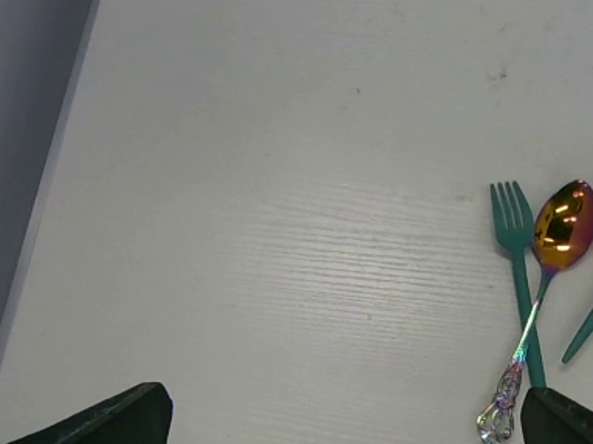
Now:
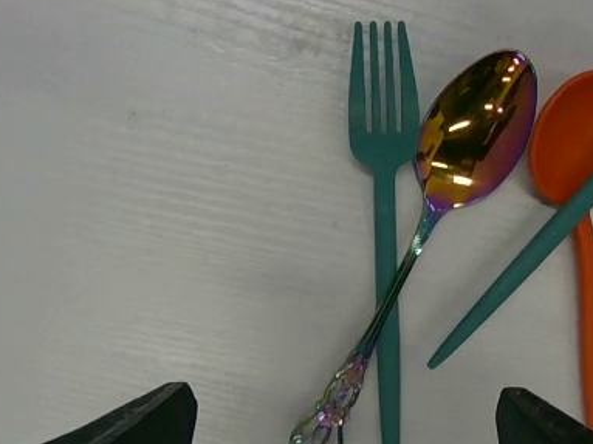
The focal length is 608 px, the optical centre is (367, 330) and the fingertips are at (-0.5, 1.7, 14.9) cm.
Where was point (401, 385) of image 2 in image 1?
[546, 380]
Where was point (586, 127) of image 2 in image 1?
out of view
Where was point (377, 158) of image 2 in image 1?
[512, 243]
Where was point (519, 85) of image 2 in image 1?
[585, 197]
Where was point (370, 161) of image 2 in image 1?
[509, 246]
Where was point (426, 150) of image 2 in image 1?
[540, 231]
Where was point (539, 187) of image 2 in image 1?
out of view
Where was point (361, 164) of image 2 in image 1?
[503, 250]
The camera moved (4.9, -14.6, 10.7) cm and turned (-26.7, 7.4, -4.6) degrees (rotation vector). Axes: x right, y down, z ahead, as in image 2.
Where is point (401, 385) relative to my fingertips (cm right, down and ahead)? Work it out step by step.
In image 1: (546, 380)
Lens distortion: small
Without the rotation = (546, 380) rotated by (26.7, -7.4, 4.6) degrees = (478, 99)
Shift in y = 99 − 385 = -286 px
Pixels from centre = 99 − 330 = -231 px
Depth = (focal length × move down − pixels from centre × move ahead) / shift = (608 × (-14.6) − (-231) × 10.7) / (-286) = (-8876.8 − (-2471.7)) / (-286) = -6405.1 / (-286) = 22.4 cm
Right of the camera = (x − centre x) × depth / focal length = (401 − 367) × 22.4 / 608 = 1.3 cm
Down from the camera = (y − centre y) × depth / focal length = (385 − 330) × 22.4 / 608 = 2.0 cm
Offset = (right, down, depth) − fingertips = (1.3, 2.0, 22.4) − (-0.5, 1.7, 14.9) = (1.8, 0.3, 7.5) cm
Between the fingers? no
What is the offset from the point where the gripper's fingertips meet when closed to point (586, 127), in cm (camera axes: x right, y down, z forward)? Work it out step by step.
In image 1: out of view, so can't triangulate
Depth by eye ≈ 19.6 cm
Right of the camera = (x − centre x) × depth / focal length = (586 − 367) × 19.6 / 608 = 7.1 cm
Down from the camera = (y − centre y) × depth / focal length = (127 − 330) × 19.6 / 608 = -6.5 cm
Offset = (right, down, depth) − fingertips = (7.1, -6.5, 19.6) − (-0.5, 1.7, 14.9) = (7.6, -8.2, 4.7) cm
Between the fingers? no
